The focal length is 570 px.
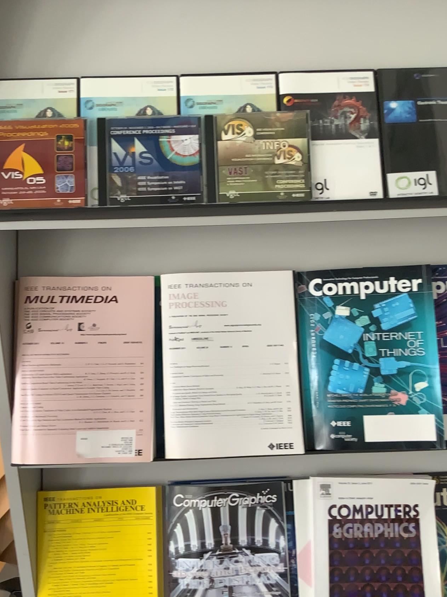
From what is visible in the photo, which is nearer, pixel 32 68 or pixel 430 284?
pixel 32 68

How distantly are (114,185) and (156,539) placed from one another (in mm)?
600

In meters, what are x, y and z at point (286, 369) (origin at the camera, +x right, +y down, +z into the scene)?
(0.10, 0.11, 0.86)

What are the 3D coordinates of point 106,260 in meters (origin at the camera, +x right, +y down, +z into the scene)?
(-0.19, -0.06, 0.90)

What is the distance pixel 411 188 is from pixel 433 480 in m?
0.53

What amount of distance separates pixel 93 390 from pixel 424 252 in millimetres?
568

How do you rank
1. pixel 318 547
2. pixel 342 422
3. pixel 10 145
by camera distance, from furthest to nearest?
pixel 318 547 > pixel 342 422 > pixel 10 145

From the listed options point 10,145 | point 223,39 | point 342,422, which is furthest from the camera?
point 342,422

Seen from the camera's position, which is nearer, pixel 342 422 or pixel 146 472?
pixel 342 422

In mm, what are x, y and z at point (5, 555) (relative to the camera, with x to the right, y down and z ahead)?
(-475, 559, 1238)

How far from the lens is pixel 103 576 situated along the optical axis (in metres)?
0.96

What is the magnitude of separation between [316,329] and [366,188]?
231mm

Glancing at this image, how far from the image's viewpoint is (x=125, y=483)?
1000mm

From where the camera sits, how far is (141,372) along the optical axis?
85cm

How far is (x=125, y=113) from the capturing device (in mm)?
765

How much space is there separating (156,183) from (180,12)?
0.27 meters

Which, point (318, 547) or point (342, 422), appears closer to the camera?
point (342, 422)

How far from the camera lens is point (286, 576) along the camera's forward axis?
97cm

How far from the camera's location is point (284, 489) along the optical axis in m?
0.98

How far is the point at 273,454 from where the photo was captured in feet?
2.83

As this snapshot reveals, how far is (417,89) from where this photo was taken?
2.58 feet

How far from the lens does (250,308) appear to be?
869 millimetres

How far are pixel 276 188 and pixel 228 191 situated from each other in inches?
2.5
